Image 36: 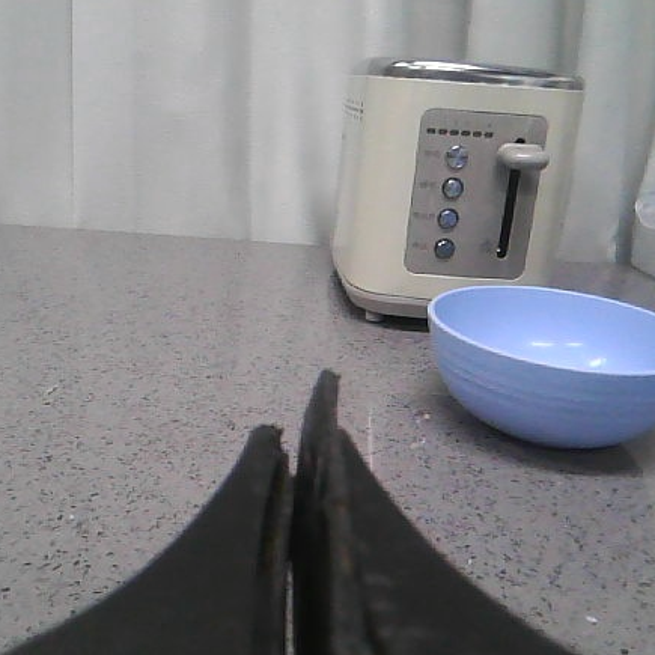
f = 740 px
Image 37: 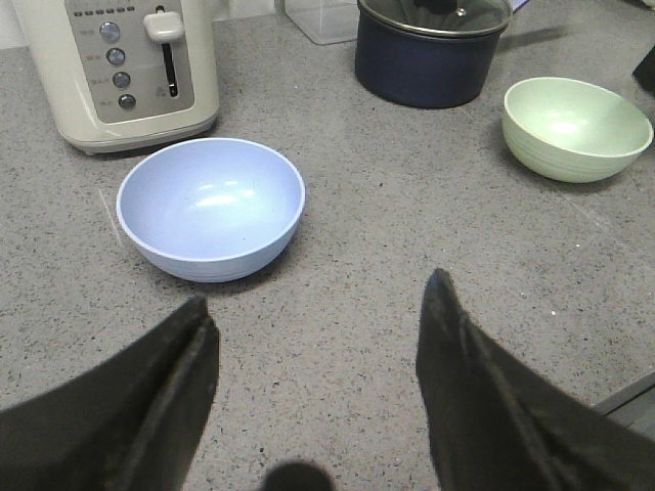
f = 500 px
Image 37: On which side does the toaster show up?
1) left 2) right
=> 1
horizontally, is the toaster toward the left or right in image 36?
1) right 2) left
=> 1
